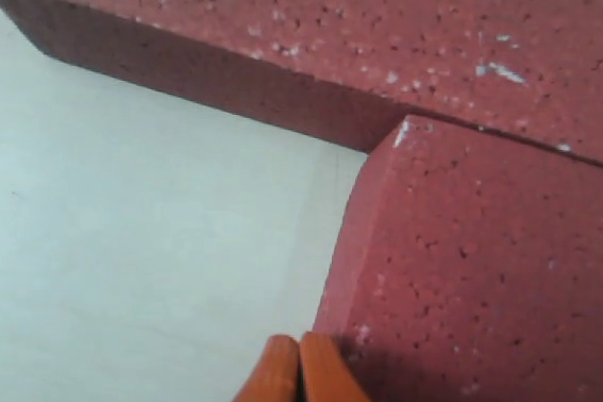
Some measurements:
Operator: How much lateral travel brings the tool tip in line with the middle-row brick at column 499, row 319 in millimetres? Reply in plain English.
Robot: 46 mm right.
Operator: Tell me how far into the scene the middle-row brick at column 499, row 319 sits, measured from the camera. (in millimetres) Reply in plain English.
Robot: I'd say 123 mm.
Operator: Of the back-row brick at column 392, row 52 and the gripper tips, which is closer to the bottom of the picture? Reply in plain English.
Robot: The gripper tips are nearer the bottom of the picture than the back-row brick at column 392, row 52.
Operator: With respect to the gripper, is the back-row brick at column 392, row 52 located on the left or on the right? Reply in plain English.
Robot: right
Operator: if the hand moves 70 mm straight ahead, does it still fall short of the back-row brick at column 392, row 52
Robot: no
